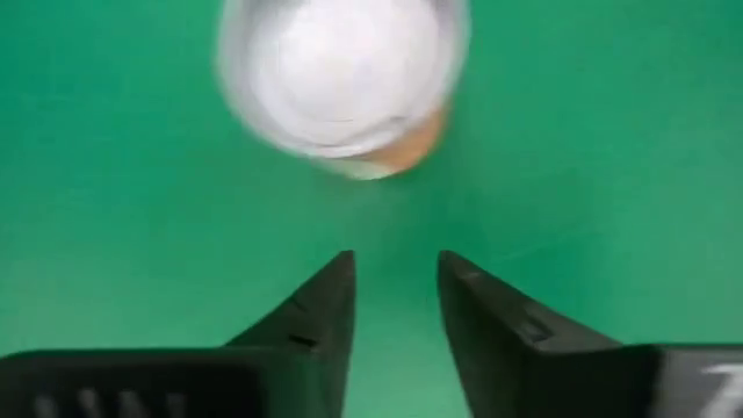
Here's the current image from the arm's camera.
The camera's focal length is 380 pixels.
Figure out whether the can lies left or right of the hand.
left
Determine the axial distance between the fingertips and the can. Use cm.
1.5 cm
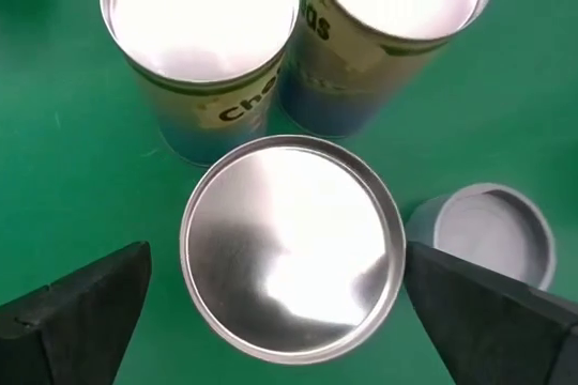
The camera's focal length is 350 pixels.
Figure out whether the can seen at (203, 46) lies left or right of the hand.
left
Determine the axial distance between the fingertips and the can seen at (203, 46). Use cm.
2.0 cm
